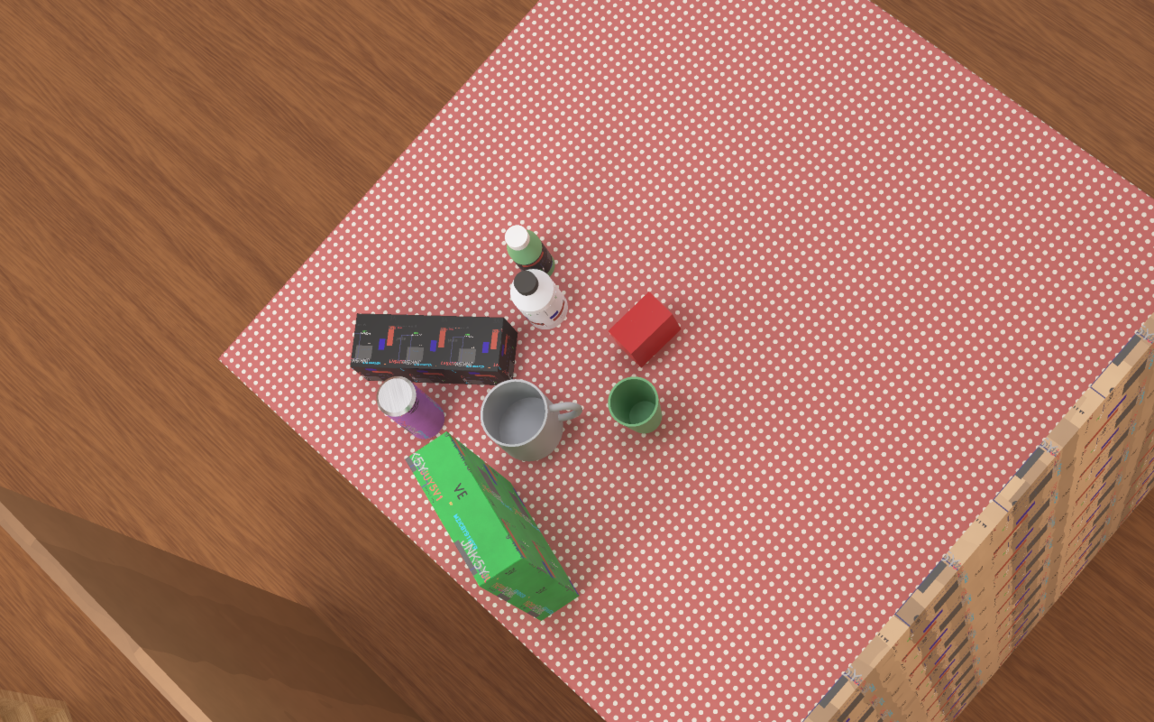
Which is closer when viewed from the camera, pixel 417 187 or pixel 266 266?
pixel 417 187

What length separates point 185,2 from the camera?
381.8cm

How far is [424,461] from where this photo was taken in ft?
6.989

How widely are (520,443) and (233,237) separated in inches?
58.76

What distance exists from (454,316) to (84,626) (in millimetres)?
1445

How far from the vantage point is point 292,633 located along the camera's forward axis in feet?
10.004

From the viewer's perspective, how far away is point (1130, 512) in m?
3.085

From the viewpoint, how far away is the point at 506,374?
241.4cm

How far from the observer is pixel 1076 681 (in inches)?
120.60

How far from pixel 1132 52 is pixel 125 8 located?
2.029m

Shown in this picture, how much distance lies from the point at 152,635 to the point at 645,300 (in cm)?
75.1

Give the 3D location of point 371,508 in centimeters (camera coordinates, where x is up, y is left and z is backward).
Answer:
(-27.5, 38.3, -342.5)

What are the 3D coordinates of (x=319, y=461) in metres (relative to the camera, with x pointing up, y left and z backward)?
(-0.190, 0.487, -3.474)

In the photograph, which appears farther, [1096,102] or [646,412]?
[1096,102]

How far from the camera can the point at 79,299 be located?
12.089ft

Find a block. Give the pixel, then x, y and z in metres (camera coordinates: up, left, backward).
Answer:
(645, 329), at (0.040, -0.087, -2.351)

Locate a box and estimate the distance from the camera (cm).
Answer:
(434, 348), 240.4 cm

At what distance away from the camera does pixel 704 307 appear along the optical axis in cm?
241.4

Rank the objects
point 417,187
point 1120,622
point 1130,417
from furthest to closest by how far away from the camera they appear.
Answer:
1. point 1120,622
2. point 417,187
3. point 1130,417
